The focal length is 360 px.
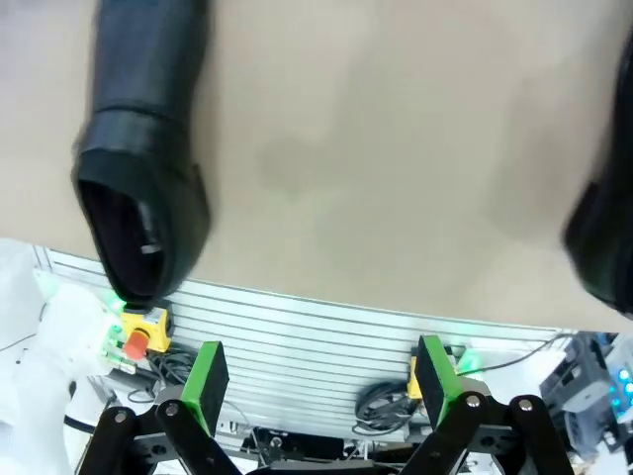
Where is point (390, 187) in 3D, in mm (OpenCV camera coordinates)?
(56, -44, 267)

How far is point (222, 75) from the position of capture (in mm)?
222

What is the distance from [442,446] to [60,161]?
35.2 cm

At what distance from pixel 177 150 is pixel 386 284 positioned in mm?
214

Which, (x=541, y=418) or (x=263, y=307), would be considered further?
(x=263, y=307)

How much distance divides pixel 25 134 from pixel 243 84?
0.749ft

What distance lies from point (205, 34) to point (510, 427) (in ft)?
0.81

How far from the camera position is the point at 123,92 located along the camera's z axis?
0.546ft

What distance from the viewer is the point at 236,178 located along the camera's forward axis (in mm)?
271

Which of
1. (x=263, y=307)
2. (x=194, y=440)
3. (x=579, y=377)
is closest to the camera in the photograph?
(x=194, y=440)

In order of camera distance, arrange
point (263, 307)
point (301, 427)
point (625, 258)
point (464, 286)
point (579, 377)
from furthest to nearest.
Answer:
point (579, 377)
point (301, 427)
point (263, 307)
point (464, 286)
point (625, 258)

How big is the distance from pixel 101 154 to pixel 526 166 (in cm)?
29.0

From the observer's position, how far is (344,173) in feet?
0.86

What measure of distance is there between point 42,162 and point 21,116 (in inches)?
2.07

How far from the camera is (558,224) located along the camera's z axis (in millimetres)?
271

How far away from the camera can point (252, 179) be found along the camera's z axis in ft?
0.89

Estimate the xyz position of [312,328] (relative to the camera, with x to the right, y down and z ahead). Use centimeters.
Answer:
(-0.7, 13.3, 57.4)

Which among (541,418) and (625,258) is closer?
(541,418)

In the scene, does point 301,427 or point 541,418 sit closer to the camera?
point 541,418

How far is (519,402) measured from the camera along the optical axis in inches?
3.64

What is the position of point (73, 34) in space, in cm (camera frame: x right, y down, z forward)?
(-18.8, -16.4, 19.7)

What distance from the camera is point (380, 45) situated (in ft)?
0.67

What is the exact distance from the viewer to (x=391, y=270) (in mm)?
315
